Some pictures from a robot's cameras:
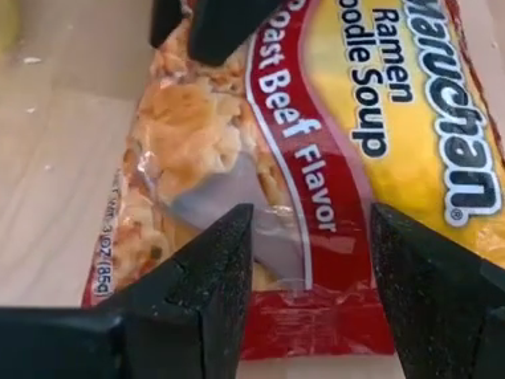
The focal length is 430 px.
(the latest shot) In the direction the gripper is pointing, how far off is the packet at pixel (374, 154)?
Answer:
About 1.3 centimeters.
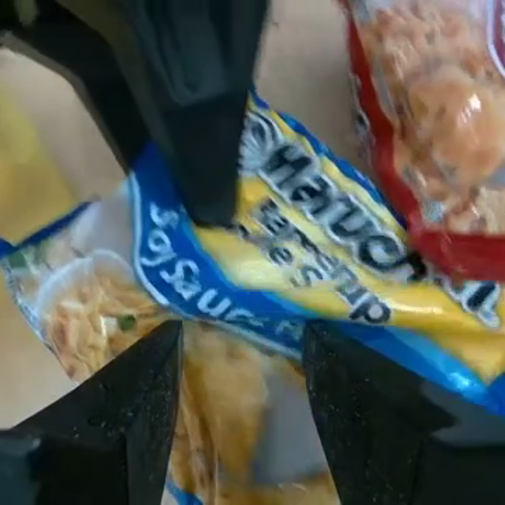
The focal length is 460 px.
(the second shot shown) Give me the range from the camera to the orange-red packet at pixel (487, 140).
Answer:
About 13.8 centimeters.
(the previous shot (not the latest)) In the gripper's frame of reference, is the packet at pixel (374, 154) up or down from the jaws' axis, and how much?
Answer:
1.3 centimeters up.
